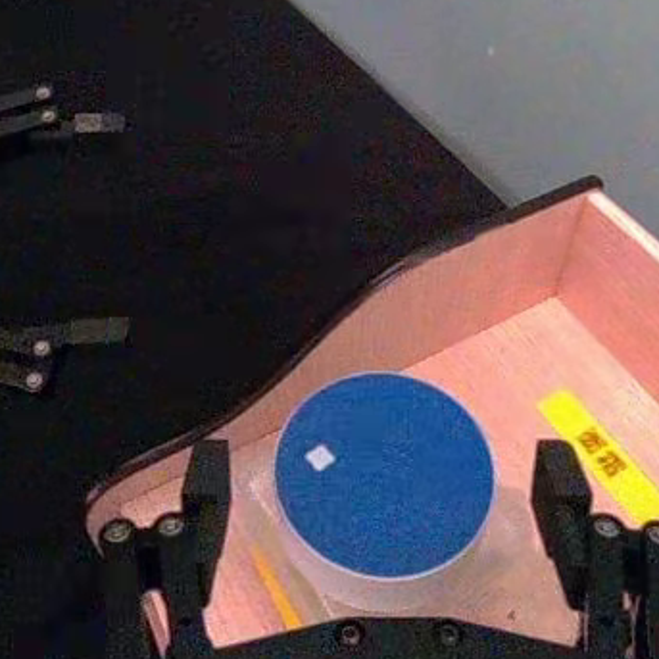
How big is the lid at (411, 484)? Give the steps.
Actual size ≈ 5.2 cm
Opposite edges: (279, 440), (489, 510)
Size in pixels = √((489 − 279)² + (510 − 440)²) = 221 px
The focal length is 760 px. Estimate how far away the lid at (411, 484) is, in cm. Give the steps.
Depth = focal length × actual size ÷ size in pixels = 760 × 5.2 ÷ 221 = 17.9 cm
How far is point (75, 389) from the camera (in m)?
0.352
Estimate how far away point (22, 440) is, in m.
0.333
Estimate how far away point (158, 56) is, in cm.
55.4
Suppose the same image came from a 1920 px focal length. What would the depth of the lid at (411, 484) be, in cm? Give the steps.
Depth = focal length × actual size ÷ size in pixels = 1920 × 5.2 ÷ 221 = 45.2 cm
